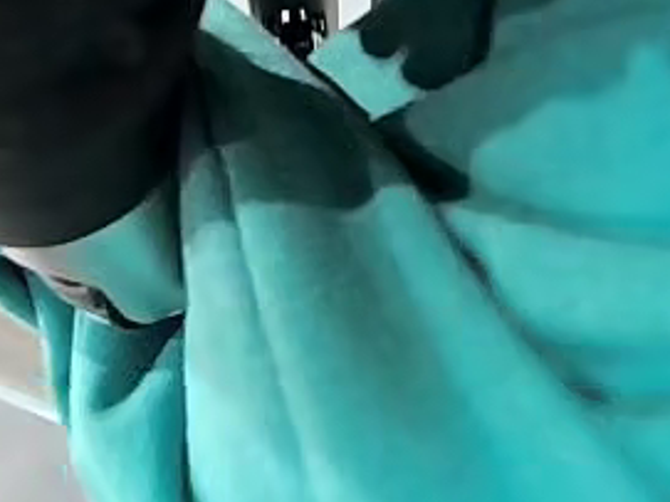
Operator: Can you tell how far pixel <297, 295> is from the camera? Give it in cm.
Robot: Relative to the camera, pixel <297, 295> sits at a depth of 8.0 centimeters.
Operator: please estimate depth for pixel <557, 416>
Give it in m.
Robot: Along the camera's viewing axis, pixel <557, 416> is 0.078 meters out.
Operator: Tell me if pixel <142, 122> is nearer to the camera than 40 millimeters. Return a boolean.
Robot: false
